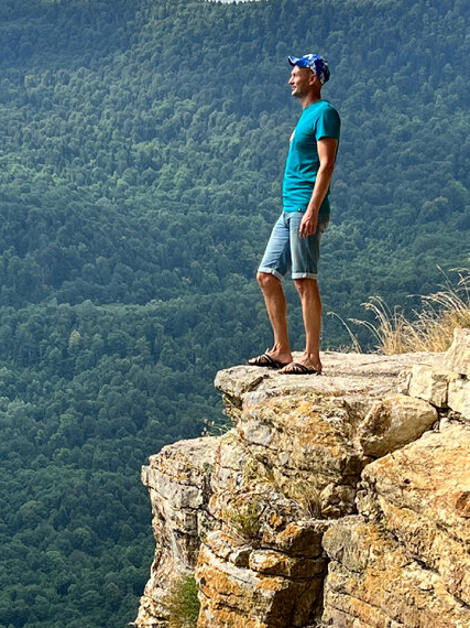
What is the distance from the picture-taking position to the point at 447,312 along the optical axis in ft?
37.2

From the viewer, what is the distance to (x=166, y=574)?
9595 mm

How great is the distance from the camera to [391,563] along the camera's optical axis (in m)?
5.40

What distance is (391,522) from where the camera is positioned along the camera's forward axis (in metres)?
5.44

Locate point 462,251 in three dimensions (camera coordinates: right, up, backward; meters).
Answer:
(14.86, 4.01, -74.59)

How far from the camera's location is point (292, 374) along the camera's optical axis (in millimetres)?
7527

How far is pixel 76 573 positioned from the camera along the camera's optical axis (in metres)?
65.6

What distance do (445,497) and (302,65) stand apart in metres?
3.46

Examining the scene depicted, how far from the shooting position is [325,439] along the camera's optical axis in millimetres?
6121

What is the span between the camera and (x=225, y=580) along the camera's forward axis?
6208 mm

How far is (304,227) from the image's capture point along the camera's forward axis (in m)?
7.20

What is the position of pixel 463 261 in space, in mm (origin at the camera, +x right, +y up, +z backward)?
(14010, 3161, -69963)

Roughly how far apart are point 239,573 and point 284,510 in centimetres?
43

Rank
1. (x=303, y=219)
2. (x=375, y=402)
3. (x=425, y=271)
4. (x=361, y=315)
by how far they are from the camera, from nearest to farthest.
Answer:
(x=375, y=402)
(x=303, y=219)
(x=361, y=315)
(x=425, y=271)

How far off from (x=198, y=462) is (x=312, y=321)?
2210 mm

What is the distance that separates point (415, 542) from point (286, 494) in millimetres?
1128

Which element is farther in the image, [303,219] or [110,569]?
[110,569]

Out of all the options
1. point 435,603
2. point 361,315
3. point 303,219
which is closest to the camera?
point 435,603

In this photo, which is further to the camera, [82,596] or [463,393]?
[82,596]

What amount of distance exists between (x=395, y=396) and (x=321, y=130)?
2.02m

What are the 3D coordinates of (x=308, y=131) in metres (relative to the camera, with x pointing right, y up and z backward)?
(0.46, 1.14, -7.26)

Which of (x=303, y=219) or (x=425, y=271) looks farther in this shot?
(x=425, y=271)

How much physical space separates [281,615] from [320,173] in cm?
275
